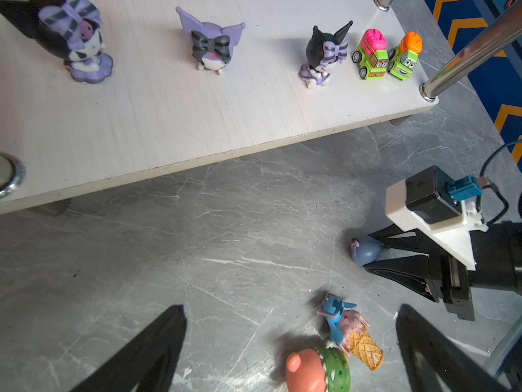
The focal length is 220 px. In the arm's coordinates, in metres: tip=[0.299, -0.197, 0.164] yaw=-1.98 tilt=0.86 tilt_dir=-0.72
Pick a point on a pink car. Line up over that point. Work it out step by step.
Pink car: at (370, 49)
Spot straight below the gripper: (239, 294)
Gap right in the picture ≈ 0.125 m
Gap up in the picture ≈ 0.261 m
Picture right, in the arm's axes = (cos(yaw), sin(yaw)) = (cos(-1.98), sin(-1.98)) = (-0.398, -0.917)
Picture up, in the arm's axes = (-sin(yaw), cos(yaw)) = (0.917, -0.398)
Move = gap right × picture right + gap up × picture up = 0.125 × (-0.398, -0.917) + 0.261 × (0.917, -0.398) = (0.190, -0.219) m
New position = tip + move = (0.299, -0.197) + (0.190, -0.219) = (0.489, -0.416) m
Distance to move = √(0.190² + (-0.219)²) = 0.290 m
Lined up before moving (within 0.02 m)? 0.290 ≥ 0.02, so no
